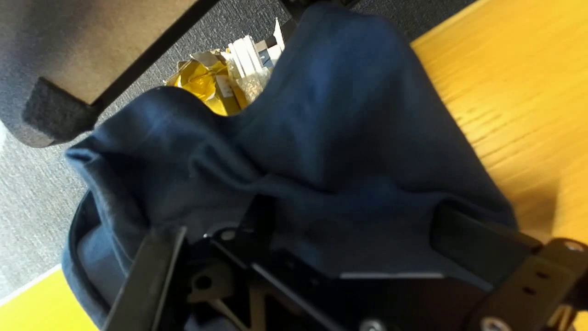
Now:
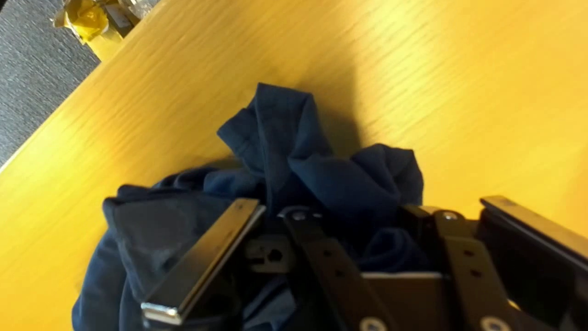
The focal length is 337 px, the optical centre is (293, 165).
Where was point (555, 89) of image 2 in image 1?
out of view
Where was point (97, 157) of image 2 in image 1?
hidden
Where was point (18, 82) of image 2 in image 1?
hidden
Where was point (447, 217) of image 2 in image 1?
on the gripper
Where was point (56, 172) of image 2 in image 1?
hidden
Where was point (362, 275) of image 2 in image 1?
on the gripper
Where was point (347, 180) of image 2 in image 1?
moved
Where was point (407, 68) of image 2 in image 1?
out of view
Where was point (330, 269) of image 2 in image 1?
on the gripper
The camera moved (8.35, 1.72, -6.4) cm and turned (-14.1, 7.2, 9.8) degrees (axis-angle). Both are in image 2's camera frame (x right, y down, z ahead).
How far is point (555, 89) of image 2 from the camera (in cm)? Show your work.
Same point in image 1: out of view, so can't triangulate
Depth by eye ≈ 22.1 cm
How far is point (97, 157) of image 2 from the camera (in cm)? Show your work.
Same point in image 1: hidden, so can't triangulate
Depth by eye ≈ 23.9 cm
